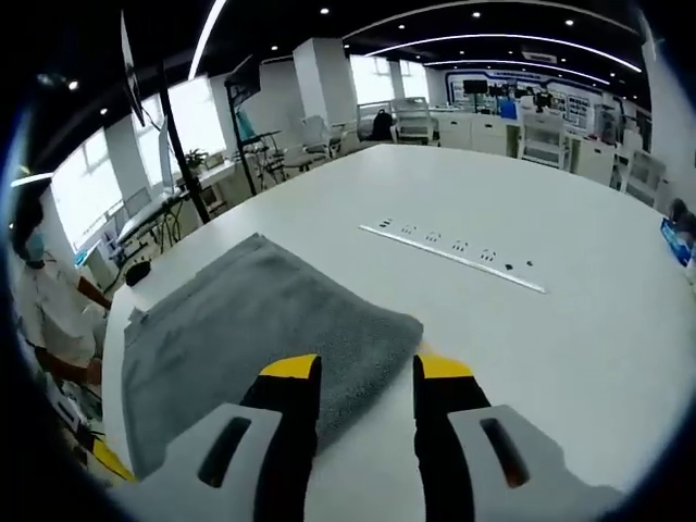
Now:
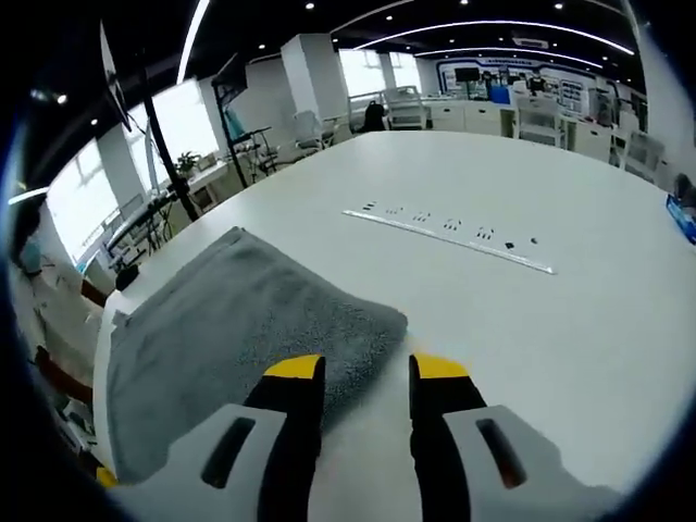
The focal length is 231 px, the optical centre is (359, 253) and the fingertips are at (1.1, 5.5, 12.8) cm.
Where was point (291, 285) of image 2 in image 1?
[318, 294]
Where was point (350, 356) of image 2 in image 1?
[377, 357]
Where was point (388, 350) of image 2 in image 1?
[406, 355]
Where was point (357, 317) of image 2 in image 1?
[381, 324]
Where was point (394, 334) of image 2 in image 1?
[412, 340]
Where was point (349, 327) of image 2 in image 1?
[375, 333]
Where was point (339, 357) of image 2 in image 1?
[367, 358]
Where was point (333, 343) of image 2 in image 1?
[361, 345]
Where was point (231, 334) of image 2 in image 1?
[260, 336]
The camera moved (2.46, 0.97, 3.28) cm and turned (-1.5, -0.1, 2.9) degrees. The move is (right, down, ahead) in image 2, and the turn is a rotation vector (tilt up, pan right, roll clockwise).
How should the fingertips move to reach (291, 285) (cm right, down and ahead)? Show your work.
Match in image 1: (318, 294)
Lens distortion: small
Without the rotation = (318, 294) rotated by (1.5, 0.1, -2.9) degrees = (321, 290)
Parallax in x = 321 − 291 = 30 px
Pixels from centre = 321 − 359 = -38 px
Depth = (focal length × move right − pixels from centre × move ahead) / parallax = (231 × 2.46 − (-38) × 3.28) / 30 = (568.26 − (-124.64)) / 30 = 692.9 / 30 = 23.1 cm
Right of the camera ≈ -7.0 cm
Down from the camera ≈ 3.3 cm
From the fingertips = (right, down, depth) − fingertips = (-7.0, 3.3, 23.1) − (1.1, 5.5, 12.8) = (-8.1, -2.2, 10.3) cm
Would closing now pinch that exact spot? no
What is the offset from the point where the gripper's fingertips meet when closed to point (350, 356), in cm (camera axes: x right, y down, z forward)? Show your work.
Match in image 1: (377, 357)
Lens distortion: small
Without the rotation = (377, 357) rotated by (1.5, 0.1, -2.9) degrees = (382, 349)
Parallax in x = 382 − 350 = 32 px
Pixels from centre = 382 − 359 = 23 px
Depth = (focal length × move right − pixels from centre × move ahead) / parallax = (231 × 2.46 − 23 × 3.28) / 32 = (568.26 − 75.44) / 32 = 492.82 / 32 = 15.4 cm
Right of the camera ≈ -0.6 cm
Down from the camera ≈ 7.3 cm
From the fingertips = (right, down, depth) − fingertips = (-0.6, 7.3, 15.4) − (1.1, 5.5, 12.8) = (-1.7, 1.8, 2.6) cm
Would closing now pinch that exact spot? no
